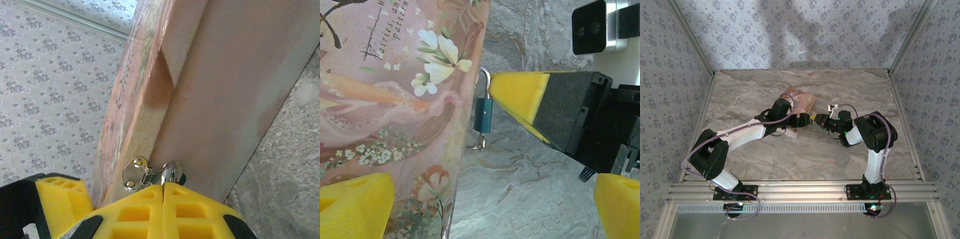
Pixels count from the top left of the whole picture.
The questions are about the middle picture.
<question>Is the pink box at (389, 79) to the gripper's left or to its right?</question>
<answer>Left.</answer>
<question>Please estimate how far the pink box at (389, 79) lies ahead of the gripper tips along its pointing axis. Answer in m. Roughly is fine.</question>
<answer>Approx. 0.03 meters.</answer>
